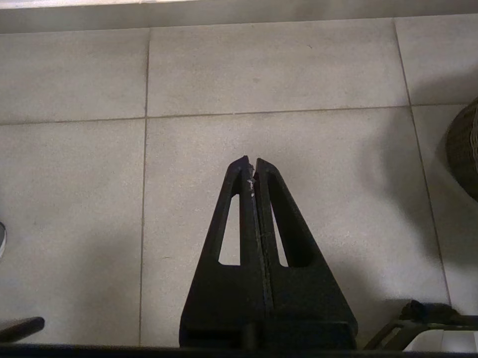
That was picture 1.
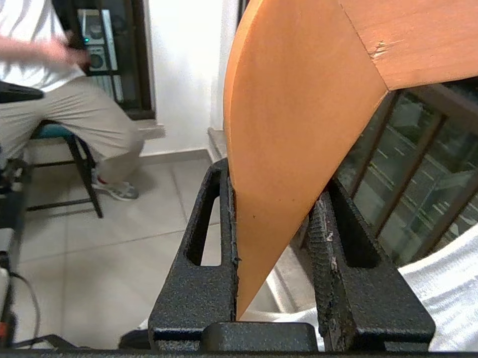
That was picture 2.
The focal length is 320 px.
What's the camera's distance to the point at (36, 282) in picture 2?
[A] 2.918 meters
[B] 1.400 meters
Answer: [B]
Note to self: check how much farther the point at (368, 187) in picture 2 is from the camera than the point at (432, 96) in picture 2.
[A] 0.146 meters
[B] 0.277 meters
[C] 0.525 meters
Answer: [B]
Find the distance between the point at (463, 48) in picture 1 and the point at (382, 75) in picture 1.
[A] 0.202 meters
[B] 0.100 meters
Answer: [A]
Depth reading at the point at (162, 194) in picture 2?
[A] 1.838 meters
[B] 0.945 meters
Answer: [A]
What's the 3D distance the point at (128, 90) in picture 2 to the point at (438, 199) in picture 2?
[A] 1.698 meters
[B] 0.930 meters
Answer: [A]
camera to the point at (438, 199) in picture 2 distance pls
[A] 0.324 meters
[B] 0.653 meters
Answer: [B]
